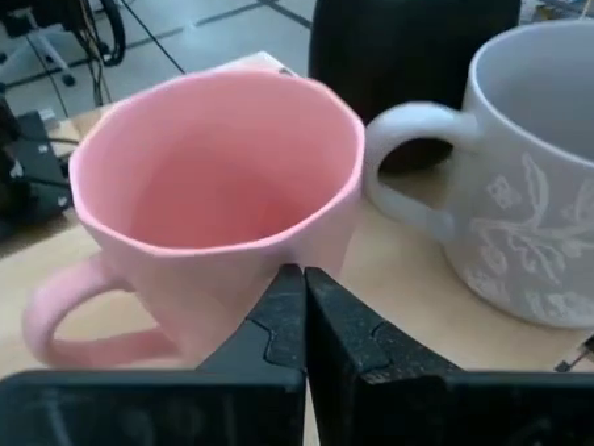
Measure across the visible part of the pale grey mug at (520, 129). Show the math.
Real size ≈ 12.2 cm
Opposite edges: (520, 26), (520, 317)
Apparent size = 317 - 26 = 291 px
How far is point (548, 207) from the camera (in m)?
0.140
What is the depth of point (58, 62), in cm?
216.5
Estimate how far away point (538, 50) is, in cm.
18.1
